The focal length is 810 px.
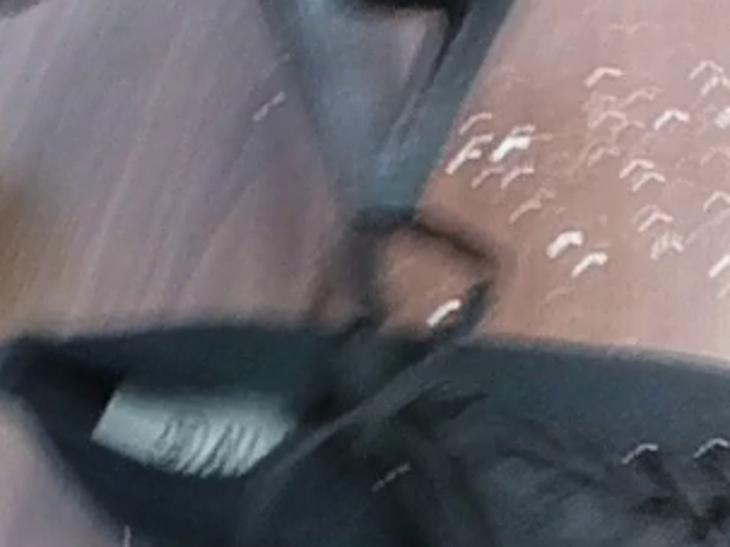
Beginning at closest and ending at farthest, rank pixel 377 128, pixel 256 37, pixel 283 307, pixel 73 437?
pixel 73 437 < pixel 377 128 < pixel 283 307 < pixel 256 37

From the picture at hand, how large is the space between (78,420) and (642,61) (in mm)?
214

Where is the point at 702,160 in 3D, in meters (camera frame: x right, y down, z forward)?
(0.106, -0.038, 0.241)

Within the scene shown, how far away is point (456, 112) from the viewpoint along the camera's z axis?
200mm

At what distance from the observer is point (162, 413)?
0.193 meters

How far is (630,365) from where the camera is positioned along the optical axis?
18.7 centimetres

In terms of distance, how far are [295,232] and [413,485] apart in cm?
12.2

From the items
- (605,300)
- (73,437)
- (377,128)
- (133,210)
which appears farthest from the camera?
(133,210)

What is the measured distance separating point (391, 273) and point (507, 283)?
0.117 ft

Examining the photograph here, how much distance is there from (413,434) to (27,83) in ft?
0.893

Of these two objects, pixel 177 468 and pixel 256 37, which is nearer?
pixel 177 468

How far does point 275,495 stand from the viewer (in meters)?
0.159

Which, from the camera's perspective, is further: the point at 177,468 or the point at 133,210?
the point at 133,210

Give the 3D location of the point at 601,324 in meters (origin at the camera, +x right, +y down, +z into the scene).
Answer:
(0.067, 0.014, 0.223)

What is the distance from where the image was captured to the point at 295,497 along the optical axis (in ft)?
0.524

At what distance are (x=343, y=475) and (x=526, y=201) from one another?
121 millimetres

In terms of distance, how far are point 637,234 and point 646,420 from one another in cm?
7.7

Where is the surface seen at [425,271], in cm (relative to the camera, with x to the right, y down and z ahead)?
(1.8, -0.1, 24.4)

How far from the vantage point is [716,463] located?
0.518ft

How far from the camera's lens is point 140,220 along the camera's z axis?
0.284 metres

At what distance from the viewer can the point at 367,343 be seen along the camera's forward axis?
0.199 meters

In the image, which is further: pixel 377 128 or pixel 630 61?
pixel 630 61

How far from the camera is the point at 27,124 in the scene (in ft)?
1.082
